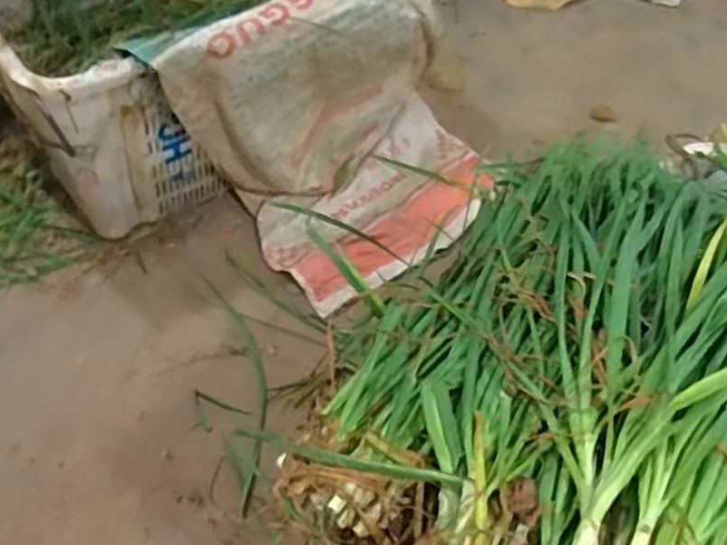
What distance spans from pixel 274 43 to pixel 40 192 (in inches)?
22.31

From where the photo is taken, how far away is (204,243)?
1.24 metres

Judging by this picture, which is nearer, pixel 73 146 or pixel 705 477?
pixel 705 477

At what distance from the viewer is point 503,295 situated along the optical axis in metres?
0.57

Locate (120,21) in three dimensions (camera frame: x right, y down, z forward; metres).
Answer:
(-0.457, -0.473, 1.333)

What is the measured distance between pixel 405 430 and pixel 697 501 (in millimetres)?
188

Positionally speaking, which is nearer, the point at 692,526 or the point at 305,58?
the point at 692,526

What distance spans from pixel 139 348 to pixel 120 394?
0.08 metres

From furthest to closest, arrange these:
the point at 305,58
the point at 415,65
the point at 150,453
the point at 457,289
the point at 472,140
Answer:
the point at 472,140, the point at 415,65, the point at 305,58, the point at 150,453, the point at 457,289

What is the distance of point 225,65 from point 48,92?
0.23 meters

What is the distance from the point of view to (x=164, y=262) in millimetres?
1202

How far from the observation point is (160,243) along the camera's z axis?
122.7 cm

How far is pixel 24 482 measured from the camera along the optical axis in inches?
37.03

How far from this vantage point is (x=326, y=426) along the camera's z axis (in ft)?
1.70

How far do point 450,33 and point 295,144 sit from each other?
2.243 ft

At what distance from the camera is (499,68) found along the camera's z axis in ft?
5.26

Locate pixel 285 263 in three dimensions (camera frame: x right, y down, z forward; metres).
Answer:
(-0.130, -0.015, 1.181)

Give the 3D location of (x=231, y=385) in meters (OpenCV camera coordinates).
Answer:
(-0.194, 0.166, 1.049)

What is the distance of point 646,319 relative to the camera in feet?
1.81

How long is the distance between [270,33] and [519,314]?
641mm

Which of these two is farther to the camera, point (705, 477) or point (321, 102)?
point (321, 102)

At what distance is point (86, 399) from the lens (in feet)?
3.39

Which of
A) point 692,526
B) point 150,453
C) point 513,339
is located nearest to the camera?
point 692,526
